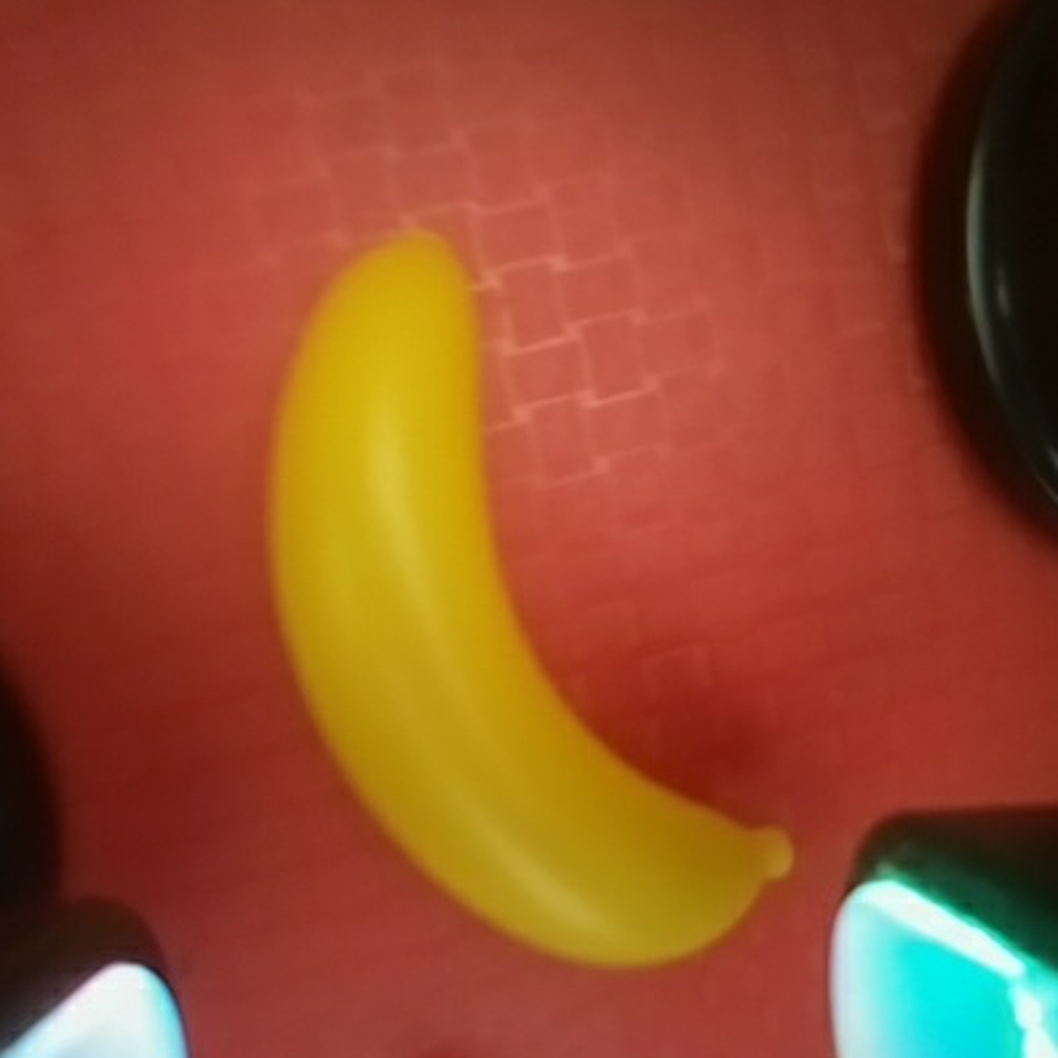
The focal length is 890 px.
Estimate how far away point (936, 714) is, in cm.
12.8
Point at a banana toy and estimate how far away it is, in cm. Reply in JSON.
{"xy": [455, 647], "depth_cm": 9.1}
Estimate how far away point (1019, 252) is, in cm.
10.2
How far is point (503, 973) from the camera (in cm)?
12.7
